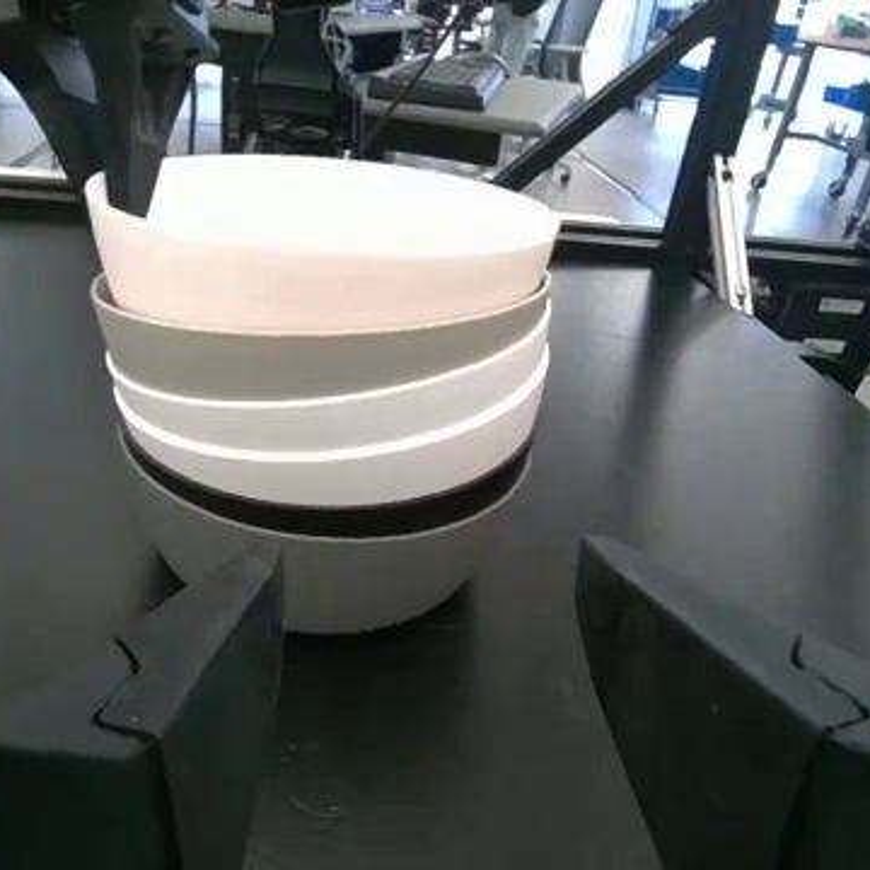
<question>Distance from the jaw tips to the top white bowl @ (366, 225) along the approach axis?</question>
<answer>219 mm</answer>
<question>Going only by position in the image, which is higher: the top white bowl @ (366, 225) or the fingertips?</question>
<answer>The top white bowl @ (366, 225)</answer>
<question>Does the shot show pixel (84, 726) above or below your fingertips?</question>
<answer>Below</answer>
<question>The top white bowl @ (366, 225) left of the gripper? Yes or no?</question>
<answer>Yes</answer>
